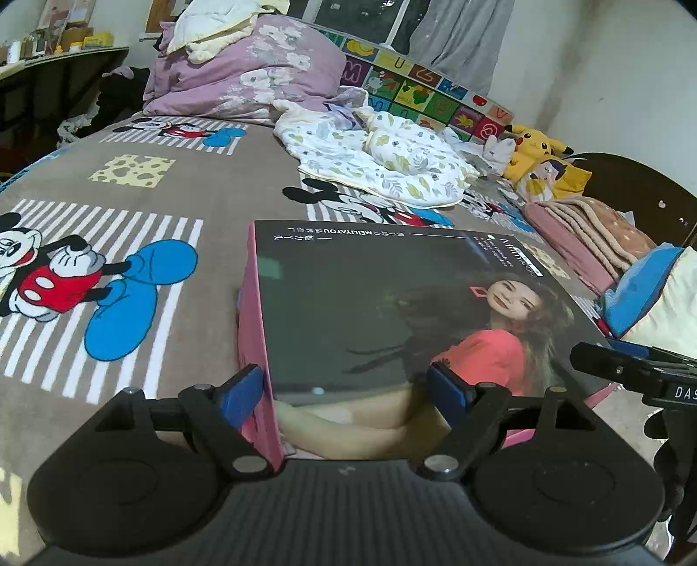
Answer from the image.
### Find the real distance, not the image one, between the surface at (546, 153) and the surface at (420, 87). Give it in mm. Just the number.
799

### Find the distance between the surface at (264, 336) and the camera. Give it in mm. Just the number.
154

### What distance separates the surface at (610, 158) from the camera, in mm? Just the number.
1123

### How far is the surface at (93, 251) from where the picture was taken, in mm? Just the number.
294

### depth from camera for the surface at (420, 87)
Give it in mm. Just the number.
1386

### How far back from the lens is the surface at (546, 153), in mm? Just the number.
1464

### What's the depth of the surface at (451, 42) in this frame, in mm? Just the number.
1190

